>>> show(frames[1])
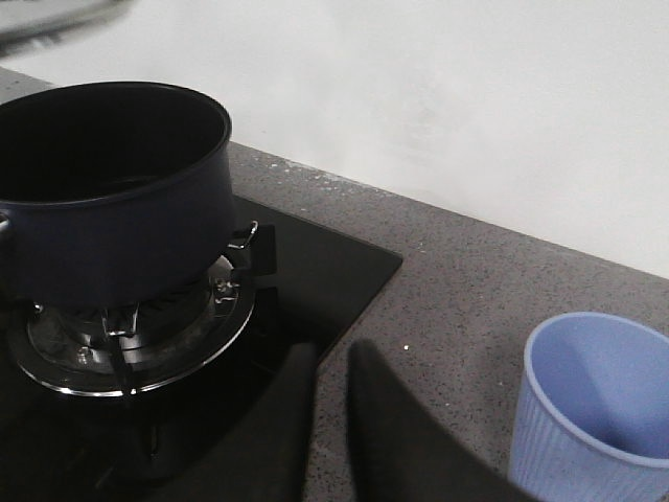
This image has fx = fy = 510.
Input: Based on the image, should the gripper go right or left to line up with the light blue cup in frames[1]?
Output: right
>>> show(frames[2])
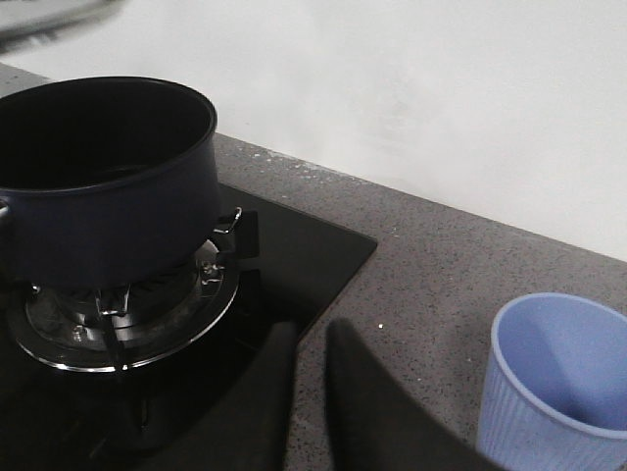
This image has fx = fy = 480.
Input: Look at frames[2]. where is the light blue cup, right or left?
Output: right
